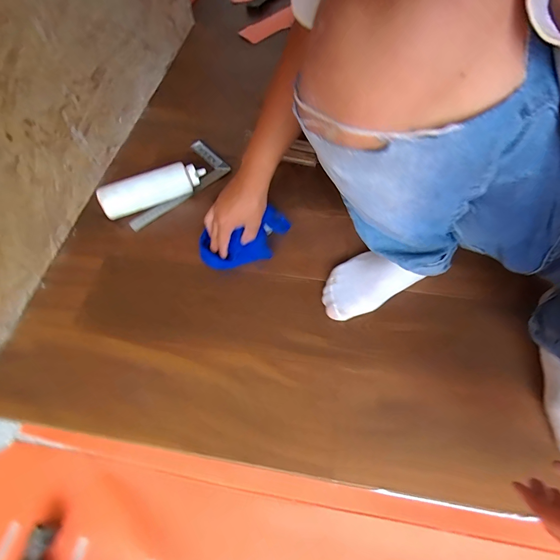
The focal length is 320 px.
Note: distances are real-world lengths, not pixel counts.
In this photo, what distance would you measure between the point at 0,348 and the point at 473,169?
27.05 inches

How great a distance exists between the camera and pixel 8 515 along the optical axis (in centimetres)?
43.1

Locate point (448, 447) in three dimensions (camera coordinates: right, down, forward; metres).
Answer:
(0.235, 0.233, 0.453)

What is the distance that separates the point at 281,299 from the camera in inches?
22.63

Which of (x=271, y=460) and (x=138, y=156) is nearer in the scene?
(x=271, y=460)

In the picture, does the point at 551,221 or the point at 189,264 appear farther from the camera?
the point at 189,264

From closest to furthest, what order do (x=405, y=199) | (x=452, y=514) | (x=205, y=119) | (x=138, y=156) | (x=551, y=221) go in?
1. (x=405, y=199)
2. (x=551, y=221)
3. (x=452, y=514)
4. (x=138, y=156)
5. (x=205, y=119)

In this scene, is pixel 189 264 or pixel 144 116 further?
pixel 144 116

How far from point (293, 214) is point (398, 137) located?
1.530 feet

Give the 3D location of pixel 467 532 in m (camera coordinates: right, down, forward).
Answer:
(0.239, 0.320, 0.412)

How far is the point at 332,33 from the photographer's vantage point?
0.599 feet

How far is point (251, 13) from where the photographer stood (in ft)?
3.39

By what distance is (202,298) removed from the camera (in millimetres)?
570

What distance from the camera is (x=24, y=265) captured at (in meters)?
0.56

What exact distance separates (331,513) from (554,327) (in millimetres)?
393

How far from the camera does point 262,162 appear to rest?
0.48 m

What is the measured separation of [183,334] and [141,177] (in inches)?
12.93

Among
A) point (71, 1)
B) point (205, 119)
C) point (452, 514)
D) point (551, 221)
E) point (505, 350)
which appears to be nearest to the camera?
point (551, 221)

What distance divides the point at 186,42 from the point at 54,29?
1.745 feet

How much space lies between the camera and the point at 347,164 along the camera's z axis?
242mm

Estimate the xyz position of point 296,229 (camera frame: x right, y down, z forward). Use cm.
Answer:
(3.3, -10.2, 65.2)

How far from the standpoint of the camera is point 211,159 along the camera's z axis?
0.73m

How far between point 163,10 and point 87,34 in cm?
30.1
